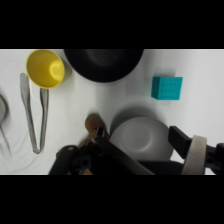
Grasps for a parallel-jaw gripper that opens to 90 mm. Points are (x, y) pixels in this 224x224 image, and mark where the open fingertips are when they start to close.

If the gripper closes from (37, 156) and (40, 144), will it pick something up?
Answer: Yes

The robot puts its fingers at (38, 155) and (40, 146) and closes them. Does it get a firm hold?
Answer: Yes

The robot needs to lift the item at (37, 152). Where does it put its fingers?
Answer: [[36, 156], [39, 143]]

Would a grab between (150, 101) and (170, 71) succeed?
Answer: Yes

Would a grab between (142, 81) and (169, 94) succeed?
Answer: No

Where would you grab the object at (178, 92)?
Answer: [[161, 103], [162, 71]]

